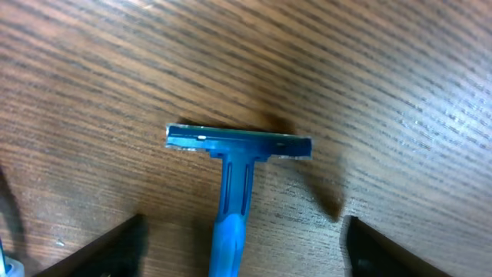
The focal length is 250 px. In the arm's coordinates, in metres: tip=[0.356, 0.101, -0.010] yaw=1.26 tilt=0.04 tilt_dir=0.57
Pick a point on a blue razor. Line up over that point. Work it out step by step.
Blue razor: at (233, 185)
Where the gripper would land: (243, 221)
Offset right in the picture ≈ -0.004 m
Offset up in the picture ≈ 0.029 m
Picture right, in the arm's axes = (cos(yaw), sin(yaw)) = (cos(1.26), sin(1.26)) = (0.306, 0.952)
Picture up, in the arm's axes = (-sin(yaw), cos(yaw)) = (-0.952, 0.306)
Move = offset right × picture right + offset up × picture up = -0.004 × (0.306, 0.952) + 0.029 × (-0.952, 0.306) = (-0.029, 0.005) m
Goal = tip + move = (0.356, 0.101) + (-0.029, 0.005) = (0.327, 0.106) m
Length of the move = √((-0.029)² + 0.005²) = 0.029 m
Lined up to begin with (within 0.02 m)? 0.029 ≥ 0.02, so no
